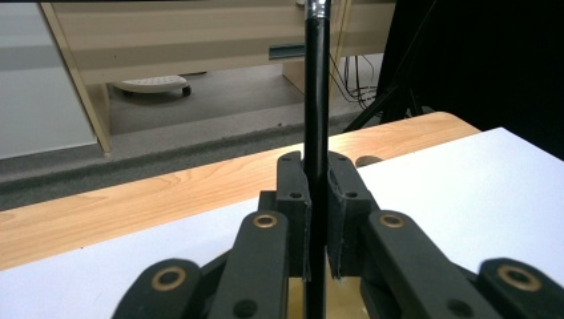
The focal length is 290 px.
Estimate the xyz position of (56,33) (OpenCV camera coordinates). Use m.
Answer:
(-0.772, -0.430, 0.978)

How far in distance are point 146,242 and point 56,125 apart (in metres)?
1.191

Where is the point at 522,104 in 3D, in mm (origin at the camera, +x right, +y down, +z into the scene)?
(813, -188, 972)

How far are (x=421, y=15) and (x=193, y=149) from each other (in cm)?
113.6

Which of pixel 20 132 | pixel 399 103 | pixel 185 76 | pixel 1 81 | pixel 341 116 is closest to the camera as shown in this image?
pixel 1 81

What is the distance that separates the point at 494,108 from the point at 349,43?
2.456 feet

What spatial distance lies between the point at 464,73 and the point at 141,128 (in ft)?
4.915

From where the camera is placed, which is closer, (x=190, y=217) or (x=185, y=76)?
(x=190, y=217)

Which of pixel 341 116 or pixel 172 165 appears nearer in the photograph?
pixel 172 165

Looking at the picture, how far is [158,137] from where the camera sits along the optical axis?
4.666 feet

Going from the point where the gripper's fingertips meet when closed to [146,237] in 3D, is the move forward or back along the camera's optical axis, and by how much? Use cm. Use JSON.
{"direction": "forward", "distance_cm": 15.5}

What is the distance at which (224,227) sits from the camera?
28.3cm

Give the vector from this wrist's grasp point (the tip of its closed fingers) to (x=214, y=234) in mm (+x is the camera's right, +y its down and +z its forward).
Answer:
(-74, 64, 162)

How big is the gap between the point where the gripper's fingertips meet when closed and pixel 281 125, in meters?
1.473

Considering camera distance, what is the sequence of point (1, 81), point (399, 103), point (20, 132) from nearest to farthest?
point (1, 81), point (20, 132), point (399, 103)

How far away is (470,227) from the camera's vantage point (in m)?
0.302

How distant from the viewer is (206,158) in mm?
1321

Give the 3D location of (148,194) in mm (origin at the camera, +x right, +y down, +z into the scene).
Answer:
(-157, 41, 337)

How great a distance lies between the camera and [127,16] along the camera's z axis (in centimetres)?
104.5

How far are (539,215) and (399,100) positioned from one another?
114.3cm

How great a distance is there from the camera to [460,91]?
1168mm

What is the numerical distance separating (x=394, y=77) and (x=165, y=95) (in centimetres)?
130.9

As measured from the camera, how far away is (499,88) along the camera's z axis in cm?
102.6

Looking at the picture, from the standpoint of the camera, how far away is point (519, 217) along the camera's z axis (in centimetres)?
31.8

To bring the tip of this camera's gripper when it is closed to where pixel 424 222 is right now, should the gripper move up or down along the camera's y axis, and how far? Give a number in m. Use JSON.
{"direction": "down", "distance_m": 0.059}

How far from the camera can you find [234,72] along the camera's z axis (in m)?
2.086
